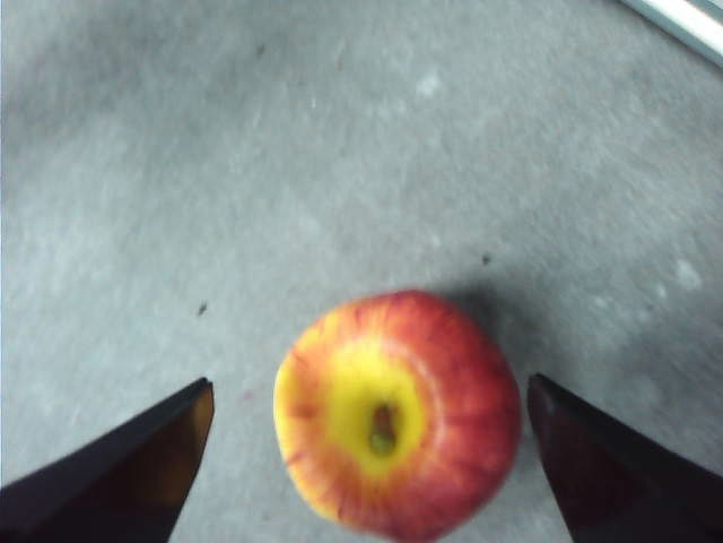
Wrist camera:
<question>How far does the apple lie from the point of view of this shot (inches)? Return JSON.</question>
<answer>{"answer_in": 5.2}</answer>
<question>what in-plane offset gets the end effector aligned with the apple in the wrist cam view
Give it in inches. Return JSON. Count right and up as positive.</question>
<answer>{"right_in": 0.2, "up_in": -0.3}</answer>
